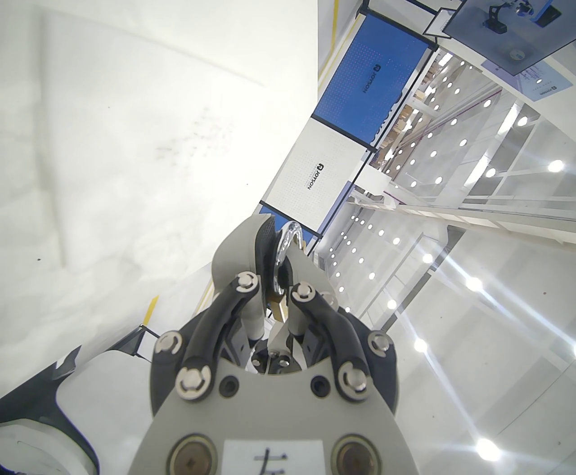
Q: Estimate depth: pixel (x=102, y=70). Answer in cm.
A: 12.8 cm
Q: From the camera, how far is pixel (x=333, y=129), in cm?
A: 306.8 cm
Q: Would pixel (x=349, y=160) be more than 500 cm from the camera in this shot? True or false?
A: False
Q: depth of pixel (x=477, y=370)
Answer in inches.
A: 216.7 in
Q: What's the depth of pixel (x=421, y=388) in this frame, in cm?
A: 654.4 cm
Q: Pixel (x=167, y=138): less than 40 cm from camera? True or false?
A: True
